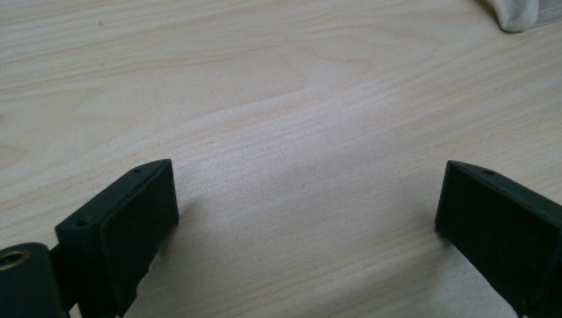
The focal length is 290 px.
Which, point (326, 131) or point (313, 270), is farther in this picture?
point (326, 131)

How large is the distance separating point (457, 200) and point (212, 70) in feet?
0.362

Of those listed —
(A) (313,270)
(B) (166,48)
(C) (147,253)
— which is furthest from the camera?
(B) (166,48)

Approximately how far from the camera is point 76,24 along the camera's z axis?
0.480 feet

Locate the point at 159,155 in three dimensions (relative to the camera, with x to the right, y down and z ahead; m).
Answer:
(-0.049, -0.001, 0.115)

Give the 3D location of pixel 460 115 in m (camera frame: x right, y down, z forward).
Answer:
(0.077, -0.019, 0.122)

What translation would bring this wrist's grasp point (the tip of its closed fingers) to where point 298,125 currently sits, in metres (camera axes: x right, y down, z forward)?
(-0.002, -0.022, 0.007)

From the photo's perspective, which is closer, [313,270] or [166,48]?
[313,270]

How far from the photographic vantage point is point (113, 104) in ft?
0.412

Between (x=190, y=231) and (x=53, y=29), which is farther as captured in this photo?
(x=53, y=29)

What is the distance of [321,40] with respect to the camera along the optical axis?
14.2cm

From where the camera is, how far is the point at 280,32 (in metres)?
0.144

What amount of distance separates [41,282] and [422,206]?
0.109 m

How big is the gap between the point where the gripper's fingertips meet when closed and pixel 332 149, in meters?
0.016

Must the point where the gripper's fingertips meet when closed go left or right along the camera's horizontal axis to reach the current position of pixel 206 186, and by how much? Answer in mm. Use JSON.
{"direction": "left", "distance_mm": 38}

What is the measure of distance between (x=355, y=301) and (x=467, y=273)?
0.039 meters

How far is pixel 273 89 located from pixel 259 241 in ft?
0.218

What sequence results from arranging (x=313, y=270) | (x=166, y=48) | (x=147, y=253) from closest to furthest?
(x=147, y=253), (x=313, y=270), (x=166, y=48)

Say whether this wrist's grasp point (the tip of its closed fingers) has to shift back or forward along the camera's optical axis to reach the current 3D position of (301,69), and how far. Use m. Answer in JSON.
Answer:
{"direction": "forward", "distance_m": 0.020}

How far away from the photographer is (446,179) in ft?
0.262

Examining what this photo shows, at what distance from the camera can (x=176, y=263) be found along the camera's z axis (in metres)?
0.098

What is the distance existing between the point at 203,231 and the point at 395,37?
0.417 feet

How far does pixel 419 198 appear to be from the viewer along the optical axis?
10.7 cm

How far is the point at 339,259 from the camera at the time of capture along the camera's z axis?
0.098 m

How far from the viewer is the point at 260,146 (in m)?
0.116

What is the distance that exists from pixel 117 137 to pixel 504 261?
0.437 ft

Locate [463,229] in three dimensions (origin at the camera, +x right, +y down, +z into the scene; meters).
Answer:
(0.048, 0.018, 0.075)
